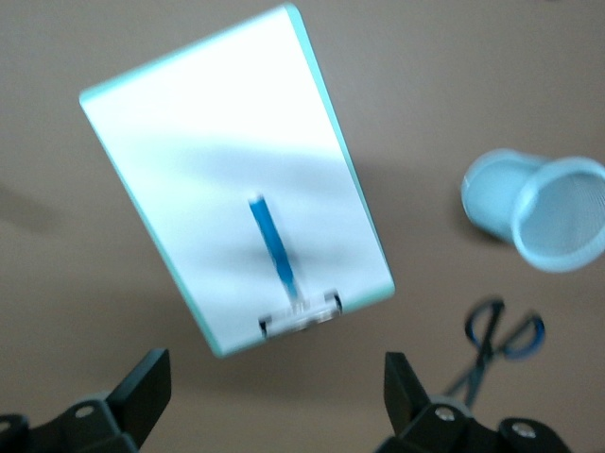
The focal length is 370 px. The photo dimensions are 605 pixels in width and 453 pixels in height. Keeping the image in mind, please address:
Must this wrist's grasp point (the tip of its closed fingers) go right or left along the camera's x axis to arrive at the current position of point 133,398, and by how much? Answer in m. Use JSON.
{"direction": "left", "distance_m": 0.044}

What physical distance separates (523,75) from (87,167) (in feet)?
1.45

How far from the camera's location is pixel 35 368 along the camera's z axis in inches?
16.68

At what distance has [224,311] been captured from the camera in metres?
0.41

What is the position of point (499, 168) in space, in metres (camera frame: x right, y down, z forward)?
(0.187, -0.057, 0.349)

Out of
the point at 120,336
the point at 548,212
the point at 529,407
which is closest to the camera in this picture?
the point at 548,212

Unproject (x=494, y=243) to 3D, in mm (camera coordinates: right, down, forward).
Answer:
(211, 17, 405)

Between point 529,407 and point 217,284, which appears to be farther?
point 529,407

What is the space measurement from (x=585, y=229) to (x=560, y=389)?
26.3cm

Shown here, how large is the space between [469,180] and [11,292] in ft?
1.66

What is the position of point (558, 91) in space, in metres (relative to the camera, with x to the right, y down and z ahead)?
(0.253, -0.137, 0.362)

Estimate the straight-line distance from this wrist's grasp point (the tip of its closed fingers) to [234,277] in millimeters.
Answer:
246

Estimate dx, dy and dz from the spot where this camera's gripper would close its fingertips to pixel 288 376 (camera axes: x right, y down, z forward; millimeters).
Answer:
(-9, 120, 278)

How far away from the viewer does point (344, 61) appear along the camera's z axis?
346mm

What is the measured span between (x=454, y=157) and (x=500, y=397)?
32.0 cm

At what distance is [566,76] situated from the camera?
358mm

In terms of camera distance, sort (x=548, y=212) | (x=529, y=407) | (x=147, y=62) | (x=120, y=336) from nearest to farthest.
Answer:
(x=147, y=62), (x=548, y=212), (x=120, y=336), (x=529, y=407)

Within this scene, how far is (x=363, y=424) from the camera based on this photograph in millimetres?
468

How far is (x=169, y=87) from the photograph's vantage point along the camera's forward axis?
0.34 m

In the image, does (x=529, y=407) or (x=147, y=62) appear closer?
(x=147, y=62)

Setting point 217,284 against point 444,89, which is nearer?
point 444,89

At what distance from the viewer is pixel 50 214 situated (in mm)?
374

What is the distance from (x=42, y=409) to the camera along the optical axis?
43.9cm

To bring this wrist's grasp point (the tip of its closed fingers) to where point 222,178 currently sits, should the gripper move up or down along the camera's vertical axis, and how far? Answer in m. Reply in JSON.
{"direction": "up", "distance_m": 0.110}

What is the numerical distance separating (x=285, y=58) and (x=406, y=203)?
0.19 metres

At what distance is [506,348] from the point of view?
443 mm

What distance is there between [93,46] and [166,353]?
1.038ft
